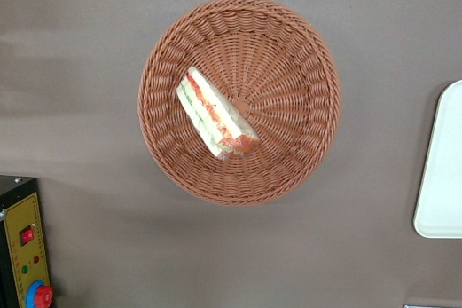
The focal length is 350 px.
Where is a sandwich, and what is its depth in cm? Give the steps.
Pixel: (215, 114)
Opposite edges: (195, 129), (228, 101)
Size in the image = √((228 - 195)² + (129 - 101)²) = 43 px
Physical size ≈ 5.7 cm
Depth = focal length × physical size / size in the image = 350 × 5.7 / 43 = 46.4 cm
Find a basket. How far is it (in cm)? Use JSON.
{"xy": [239, 99], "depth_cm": 52.5}
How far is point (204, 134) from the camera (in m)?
0.460
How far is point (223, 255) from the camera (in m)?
0.644
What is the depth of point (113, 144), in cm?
57.7
